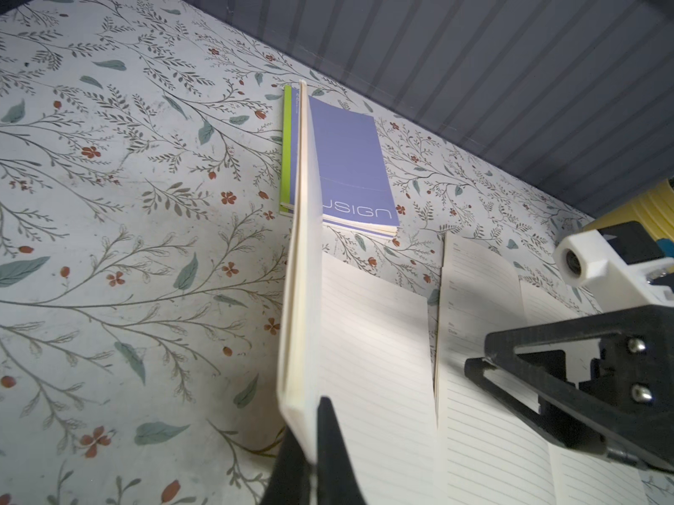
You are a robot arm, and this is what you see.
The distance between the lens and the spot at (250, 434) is 7.9 in.
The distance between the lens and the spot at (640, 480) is 13.6 in.
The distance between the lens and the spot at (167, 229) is 9.6 in.
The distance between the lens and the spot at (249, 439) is 7.8 in.
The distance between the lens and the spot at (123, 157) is 10.2 in.
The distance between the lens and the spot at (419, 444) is 9.9 in.
